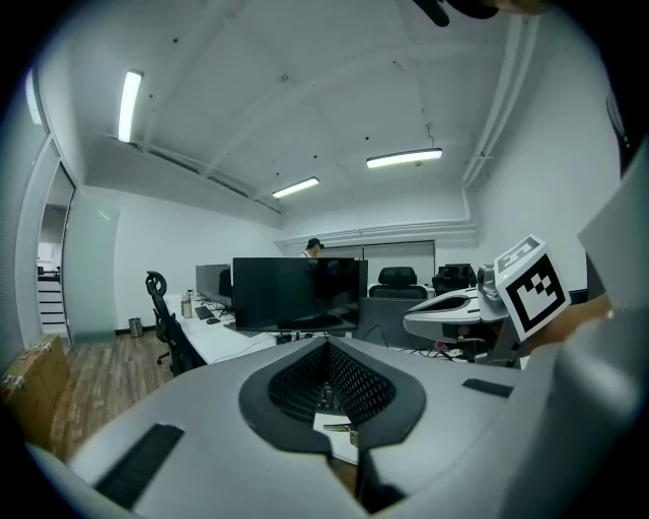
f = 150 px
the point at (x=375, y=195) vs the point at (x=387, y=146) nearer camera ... point at (x=387, y=146)
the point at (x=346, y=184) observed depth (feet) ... 11.6
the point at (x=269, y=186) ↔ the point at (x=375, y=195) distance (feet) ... 8.8
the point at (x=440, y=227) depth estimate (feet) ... 8.8
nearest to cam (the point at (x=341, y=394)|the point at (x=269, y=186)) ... point at (x=341, y=394)
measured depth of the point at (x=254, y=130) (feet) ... 6.0
